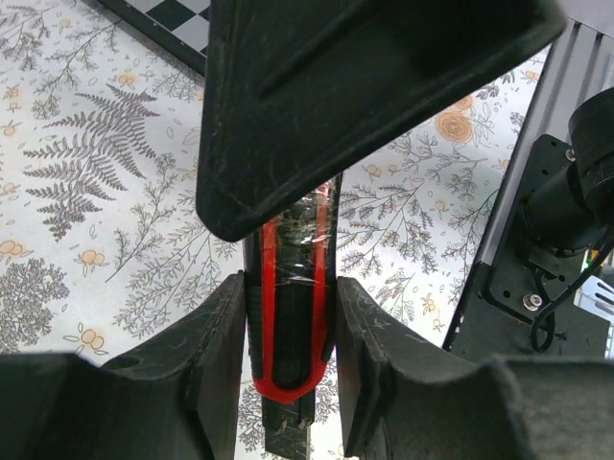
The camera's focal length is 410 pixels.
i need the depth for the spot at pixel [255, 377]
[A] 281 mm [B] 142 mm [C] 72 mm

B

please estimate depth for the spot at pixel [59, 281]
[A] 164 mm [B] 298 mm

B

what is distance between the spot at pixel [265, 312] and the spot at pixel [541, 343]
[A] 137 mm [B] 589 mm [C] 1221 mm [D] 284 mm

D

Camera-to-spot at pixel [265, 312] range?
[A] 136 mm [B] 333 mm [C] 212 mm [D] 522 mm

A

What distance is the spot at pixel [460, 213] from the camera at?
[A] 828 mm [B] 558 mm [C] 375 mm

C

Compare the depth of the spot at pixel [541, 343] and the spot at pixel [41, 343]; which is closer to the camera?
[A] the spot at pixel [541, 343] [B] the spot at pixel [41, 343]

B

